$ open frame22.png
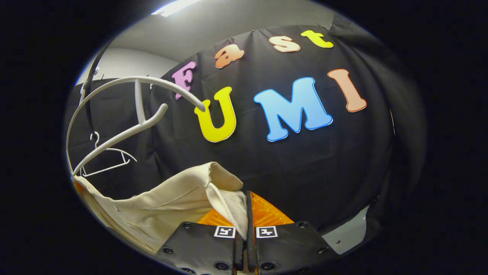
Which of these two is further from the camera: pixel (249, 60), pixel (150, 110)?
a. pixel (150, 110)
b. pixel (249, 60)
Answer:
a
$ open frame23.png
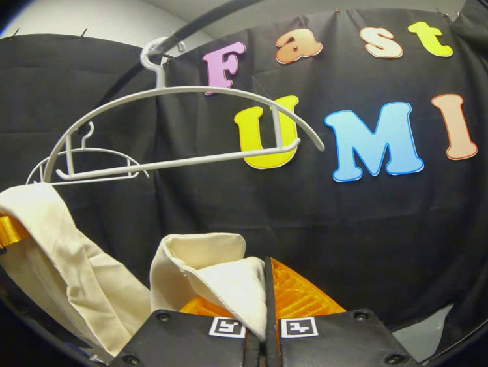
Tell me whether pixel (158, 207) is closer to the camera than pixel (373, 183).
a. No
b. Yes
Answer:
a
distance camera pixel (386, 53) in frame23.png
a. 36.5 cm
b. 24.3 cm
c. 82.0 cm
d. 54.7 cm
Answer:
d
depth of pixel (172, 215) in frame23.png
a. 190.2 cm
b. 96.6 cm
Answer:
b
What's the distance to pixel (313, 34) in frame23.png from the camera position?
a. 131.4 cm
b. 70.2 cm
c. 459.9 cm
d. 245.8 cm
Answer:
b
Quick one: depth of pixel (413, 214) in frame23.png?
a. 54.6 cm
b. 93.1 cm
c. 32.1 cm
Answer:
a
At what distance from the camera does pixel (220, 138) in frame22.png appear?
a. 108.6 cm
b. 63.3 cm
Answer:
b
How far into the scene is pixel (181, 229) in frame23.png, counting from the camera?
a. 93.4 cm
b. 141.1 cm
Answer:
a
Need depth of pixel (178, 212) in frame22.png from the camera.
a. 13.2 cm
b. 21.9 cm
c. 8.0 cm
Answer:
a
